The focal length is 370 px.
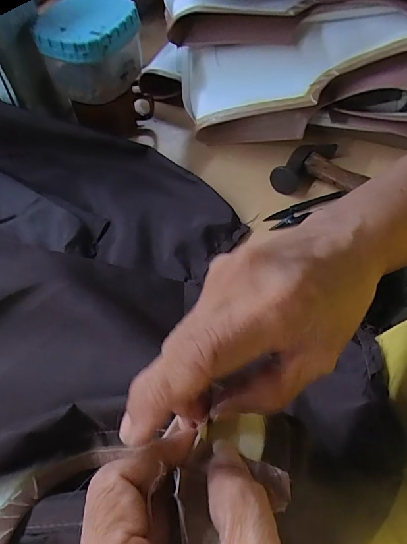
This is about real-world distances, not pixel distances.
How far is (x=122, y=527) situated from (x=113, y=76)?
0.45 m

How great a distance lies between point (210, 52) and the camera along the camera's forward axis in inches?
17.91

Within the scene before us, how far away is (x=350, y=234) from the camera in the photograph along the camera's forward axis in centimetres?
17.2

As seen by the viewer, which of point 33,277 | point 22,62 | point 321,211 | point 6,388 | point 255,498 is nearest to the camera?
point 255,498

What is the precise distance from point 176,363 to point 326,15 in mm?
464

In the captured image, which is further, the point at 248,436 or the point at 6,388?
the point at 6,388

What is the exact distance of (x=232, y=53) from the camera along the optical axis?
0.43 metres

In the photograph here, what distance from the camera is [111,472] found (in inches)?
4.68

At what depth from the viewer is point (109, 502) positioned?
0.11m

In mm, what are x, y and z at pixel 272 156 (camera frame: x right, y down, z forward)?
(89, -148, 480)

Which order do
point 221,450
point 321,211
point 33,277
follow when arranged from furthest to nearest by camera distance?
point 33,277 > point 321,211 > point 221,450

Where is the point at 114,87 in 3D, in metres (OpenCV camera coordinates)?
(-0.105, -0.217, 0.437)

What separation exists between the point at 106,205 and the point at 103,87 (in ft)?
0.45

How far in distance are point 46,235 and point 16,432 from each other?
0.21 metres

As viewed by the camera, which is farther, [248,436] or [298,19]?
[298,19]

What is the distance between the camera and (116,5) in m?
0.40

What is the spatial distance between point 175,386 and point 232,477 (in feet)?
0.12

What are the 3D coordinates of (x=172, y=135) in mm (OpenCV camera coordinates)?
(-42, -188, 512)

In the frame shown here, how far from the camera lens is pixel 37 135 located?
1.410 ft

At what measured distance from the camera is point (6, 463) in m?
0.23

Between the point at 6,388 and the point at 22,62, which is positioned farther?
the point at 22,62

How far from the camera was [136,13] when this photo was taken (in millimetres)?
409

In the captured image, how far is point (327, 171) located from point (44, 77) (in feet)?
1.14
